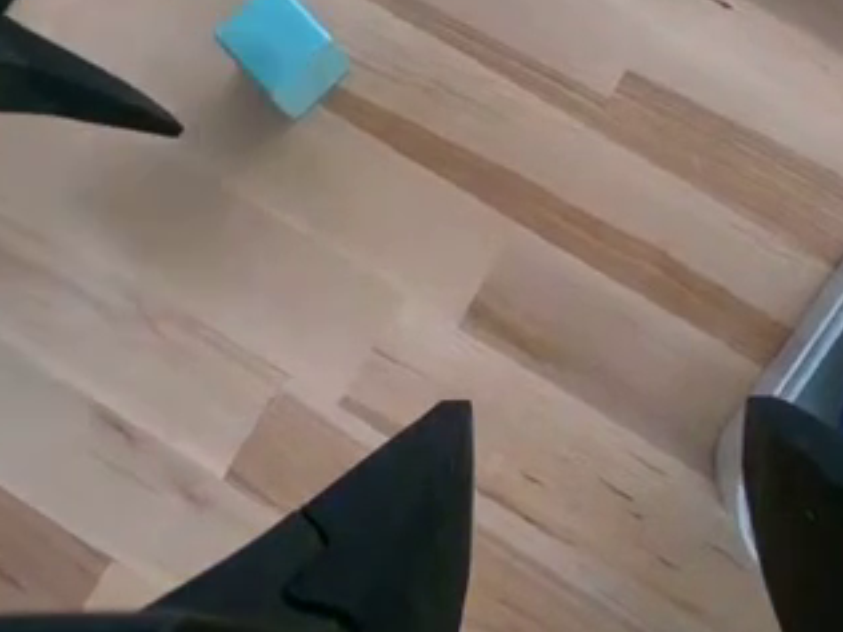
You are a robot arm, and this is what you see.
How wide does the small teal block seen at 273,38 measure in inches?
Approximately 1.2 inches.
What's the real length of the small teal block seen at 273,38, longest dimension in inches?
Approximately 1.6 inches.
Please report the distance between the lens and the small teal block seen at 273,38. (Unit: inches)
Approximately 11.6 inches.
